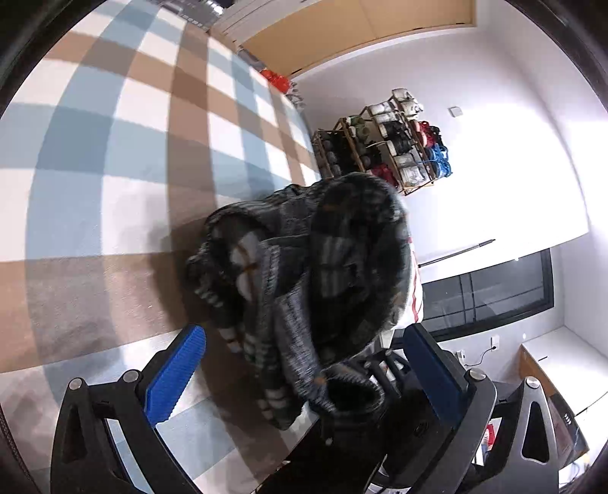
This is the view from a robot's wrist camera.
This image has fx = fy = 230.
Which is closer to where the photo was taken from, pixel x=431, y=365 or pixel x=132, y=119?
Pixel x=431, y=365

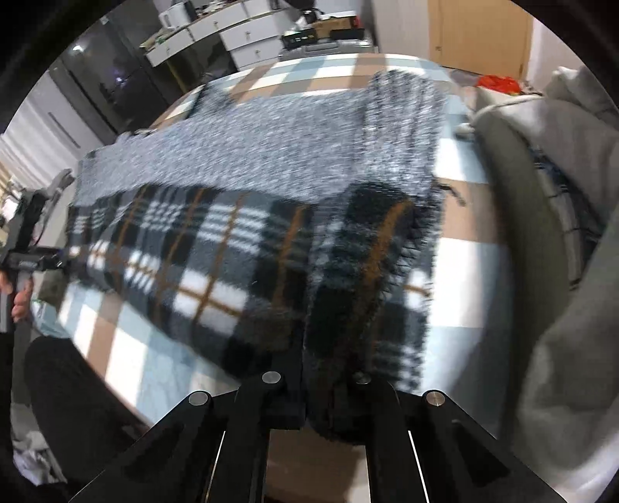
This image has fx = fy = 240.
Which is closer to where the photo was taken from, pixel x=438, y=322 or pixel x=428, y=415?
Pixel x=428, y=415

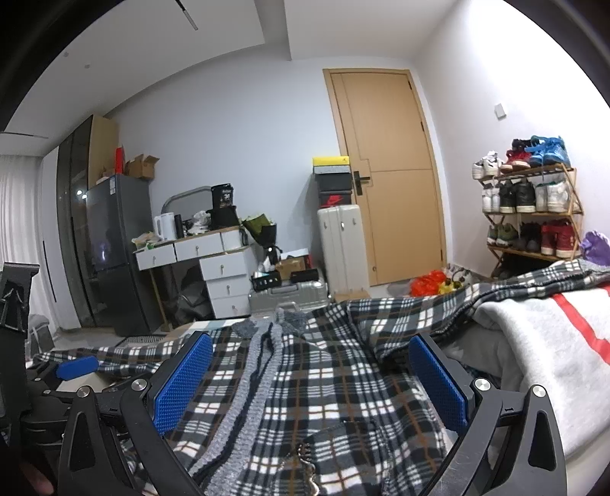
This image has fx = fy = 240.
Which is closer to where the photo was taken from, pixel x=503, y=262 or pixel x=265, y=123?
Pixel x=503, y=262

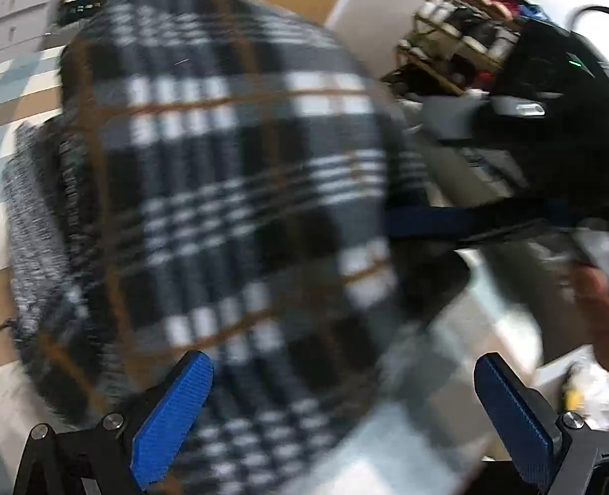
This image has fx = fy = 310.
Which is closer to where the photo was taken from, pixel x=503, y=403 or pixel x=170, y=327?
Pixel x=503, y=403

